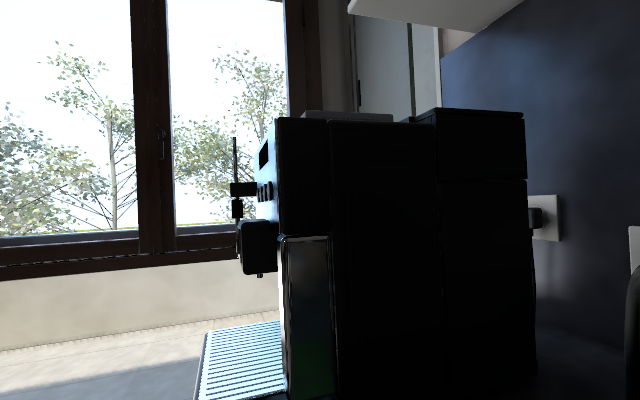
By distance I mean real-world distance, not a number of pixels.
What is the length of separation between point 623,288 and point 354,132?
48.8 cm

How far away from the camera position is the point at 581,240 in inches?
19.98

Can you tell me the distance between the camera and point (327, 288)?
0.31 meters

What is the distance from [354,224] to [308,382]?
16.5 centimetres

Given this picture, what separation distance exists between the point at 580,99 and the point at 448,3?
292 millimetres

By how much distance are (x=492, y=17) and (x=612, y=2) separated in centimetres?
21.2

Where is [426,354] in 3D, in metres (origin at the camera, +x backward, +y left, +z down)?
(-0.343, -0.121, 0.176)

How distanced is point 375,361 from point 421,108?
2.584ft

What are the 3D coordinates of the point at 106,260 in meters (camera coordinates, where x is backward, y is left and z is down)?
(-1.100, 0.779, 0.221)

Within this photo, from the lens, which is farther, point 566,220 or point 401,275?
point 566,220

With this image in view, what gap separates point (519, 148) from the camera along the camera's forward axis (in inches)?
15.48

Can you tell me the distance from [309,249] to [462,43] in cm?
72.8

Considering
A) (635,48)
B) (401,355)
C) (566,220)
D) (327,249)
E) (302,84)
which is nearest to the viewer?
(327,249)

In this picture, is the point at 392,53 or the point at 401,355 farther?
the point at 392,53

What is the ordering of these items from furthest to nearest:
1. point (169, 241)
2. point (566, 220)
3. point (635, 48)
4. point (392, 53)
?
point (169, 241), point (392, 53), point (566, 220), point (635, 48)

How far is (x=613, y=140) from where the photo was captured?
18.12 inches

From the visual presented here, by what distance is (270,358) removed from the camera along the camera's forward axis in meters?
0.40

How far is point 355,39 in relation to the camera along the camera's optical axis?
1348 mm

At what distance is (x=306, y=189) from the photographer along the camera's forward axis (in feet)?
1.00

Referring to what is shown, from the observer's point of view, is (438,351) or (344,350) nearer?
(344,350)

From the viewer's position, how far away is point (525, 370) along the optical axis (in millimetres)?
386

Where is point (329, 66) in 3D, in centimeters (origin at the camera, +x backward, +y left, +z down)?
(-141.0, -4.4, -62.4)

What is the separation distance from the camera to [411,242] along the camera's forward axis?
1.119 feet
